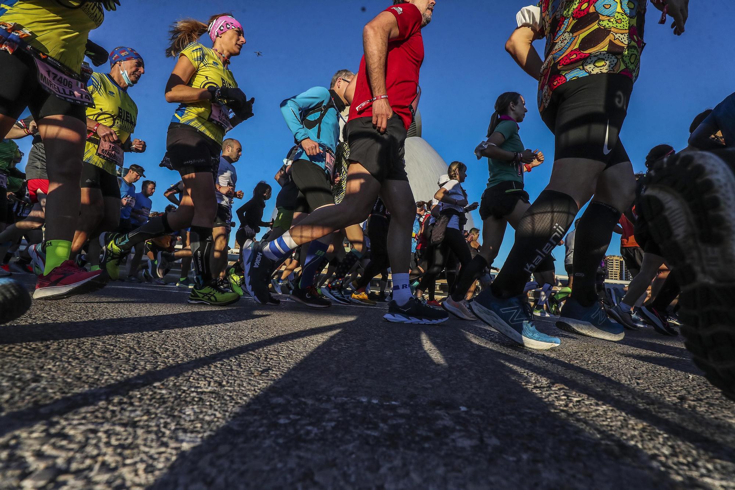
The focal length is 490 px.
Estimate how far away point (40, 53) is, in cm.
172.9
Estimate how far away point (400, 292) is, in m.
2.180
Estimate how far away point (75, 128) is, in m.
1.889
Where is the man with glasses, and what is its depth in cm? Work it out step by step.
Pixel: (314, 167)
Edge pixels: (307, 304), (318, 88)
Size in pixels = √((318 − 307)² + (304 − 88)²) = 216 px
True size ≈ 132.4 cm
Distance from the camera = focal length × true size ÷ size in pixels = 490 × 132.4 ÷ 216 = 300.4 cm
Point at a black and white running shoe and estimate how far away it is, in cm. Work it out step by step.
Pixel: (415, 313)
Edge pixels: (383, 315), (448, 315)
Size in pixels = 448 − 383 = 65 px
True size ≈ 27.9 cm
Distance from the camera = focal length × true size ÷ size in pixels = 490 × 27.9 ÷ 65 = 210.3 cm
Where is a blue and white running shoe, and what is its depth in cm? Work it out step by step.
Pixel: (511, 320)
Edge pixels: (474, 298), (555, 346)
Size in pixels = √((555 − 474)² + (346 − 298)²) = 94 px
True size ≈ 29.9 cm
Distance from the camera = focal length × true size ÷ size in pixels = 490 × 29.9 ÷ 94 = 155.9 cm
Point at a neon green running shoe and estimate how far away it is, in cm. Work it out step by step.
Pixel: (212, 295)
Edge pixels: (189, 293), (239, 297)
Size in pixels = √((239 − 189)² + (297 − 293)²) = 50 px
True size ≈ 24.5 cm
Distance from the camera = focal length × true size ÷ size in pixels = 490 × 24.5 ÷ 50 = 240.1 cm
